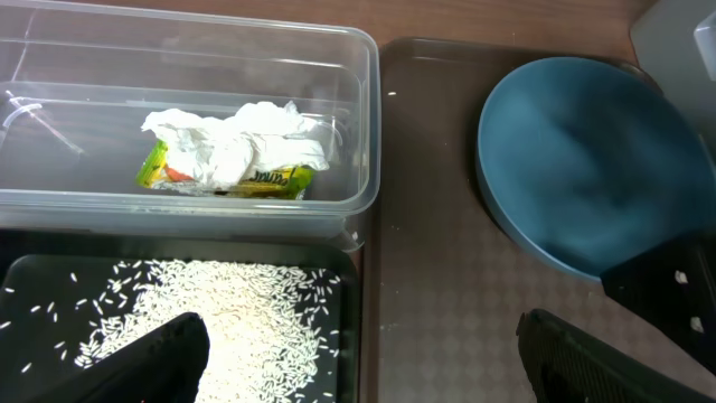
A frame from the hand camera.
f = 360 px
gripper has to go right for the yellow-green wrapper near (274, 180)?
No

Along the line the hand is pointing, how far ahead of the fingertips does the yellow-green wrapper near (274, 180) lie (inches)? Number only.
7.2

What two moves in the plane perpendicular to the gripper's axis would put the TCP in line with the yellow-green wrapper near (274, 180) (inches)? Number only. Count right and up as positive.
[-2.5, -1.3]

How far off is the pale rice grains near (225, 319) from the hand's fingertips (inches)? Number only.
8.1

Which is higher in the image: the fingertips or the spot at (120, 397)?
The fingertips

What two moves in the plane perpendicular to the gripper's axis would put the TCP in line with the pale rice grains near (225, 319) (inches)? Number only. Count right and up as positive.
[-3.9, -4.8]

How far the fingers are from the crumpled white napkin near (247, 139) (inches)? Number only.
8.1

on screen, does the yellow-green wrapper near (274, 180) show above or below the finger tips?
Above

